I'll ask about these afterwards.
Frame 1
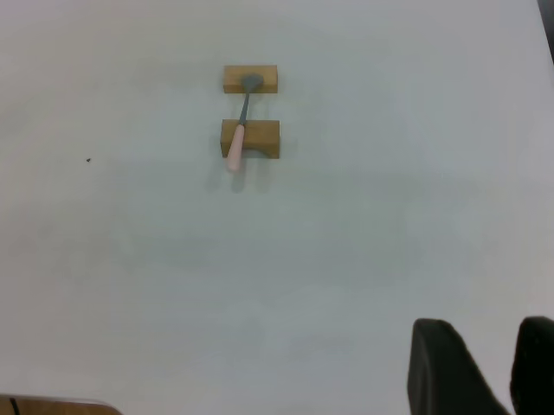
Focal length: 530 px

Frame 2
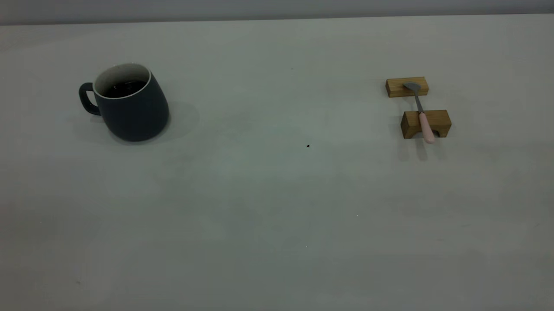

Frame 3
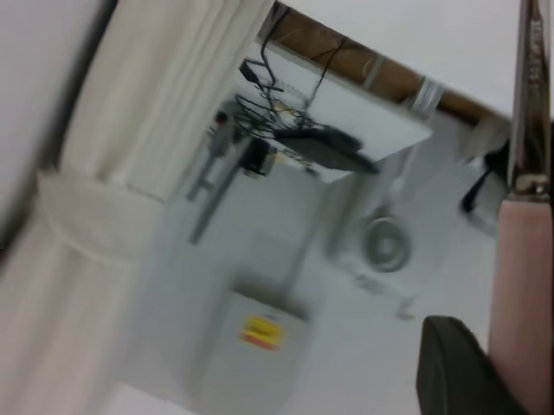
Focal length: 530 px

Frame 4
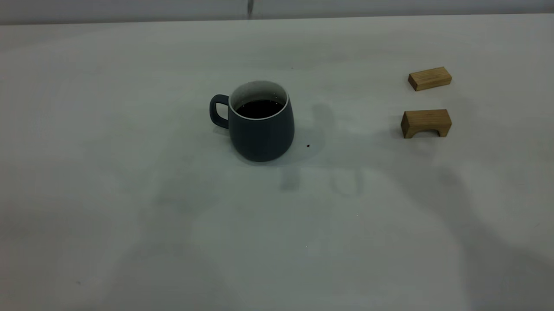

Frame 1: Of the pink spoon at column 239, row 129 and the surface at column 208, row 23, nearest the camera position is the pink spoon at column 239, row 129.
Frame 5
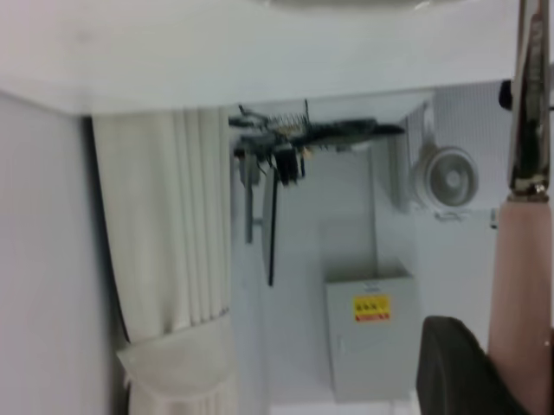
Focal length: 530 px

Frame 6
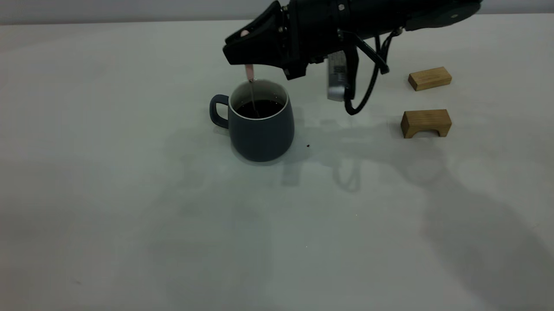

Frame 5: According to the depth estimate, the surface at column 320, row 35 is 43 centimetres from the camera.
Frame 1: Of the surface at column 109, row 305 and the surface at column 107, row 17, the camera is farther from the surface at column 107, row 17.
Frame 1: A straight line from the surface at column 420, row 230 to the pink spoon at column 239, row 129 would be 21 centimetres long.
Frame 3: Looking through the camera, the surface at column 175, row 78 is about 70 centimetres away.
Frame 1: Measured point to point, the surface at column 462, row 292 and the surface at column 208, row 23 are 43 centimetres apart.
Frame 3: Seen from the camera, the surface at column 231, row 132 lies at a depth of 195 centimetres.
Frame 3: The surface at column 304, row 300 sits 280 centimetres from the camera.
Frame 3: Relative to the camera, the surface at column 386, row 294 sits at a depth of 280 centimetres.
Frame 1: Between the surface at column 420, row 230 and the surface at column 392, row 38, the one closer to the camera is the surface at column 420, row 230.
